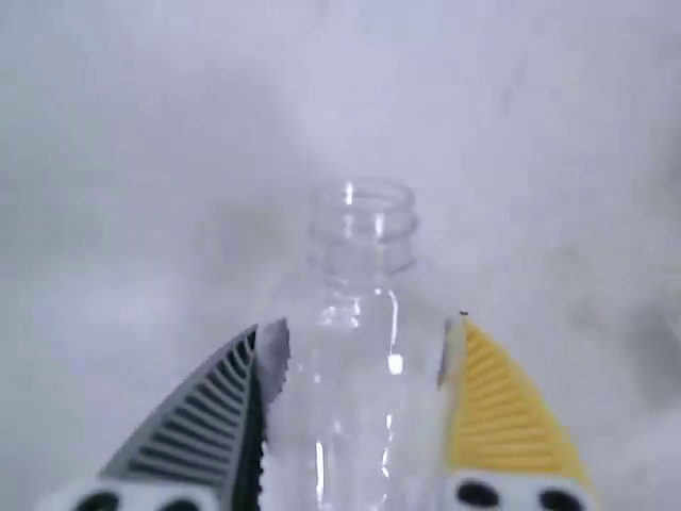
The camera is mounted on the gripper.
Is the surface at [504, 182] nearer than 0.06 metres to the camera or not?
Nope.
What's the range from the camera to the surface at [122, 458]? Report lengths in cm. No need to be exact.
About 10 centimetres.
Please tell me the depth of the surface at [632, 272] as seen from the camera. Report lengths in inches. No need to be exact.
About 5 inches.
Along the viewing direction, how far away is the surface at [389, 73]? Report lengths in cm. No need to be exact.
About 12 centimetres.
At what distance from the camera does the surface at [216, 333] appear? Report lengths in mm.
About 147 millimetres.
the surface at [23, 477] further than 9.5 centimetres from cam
Yep.
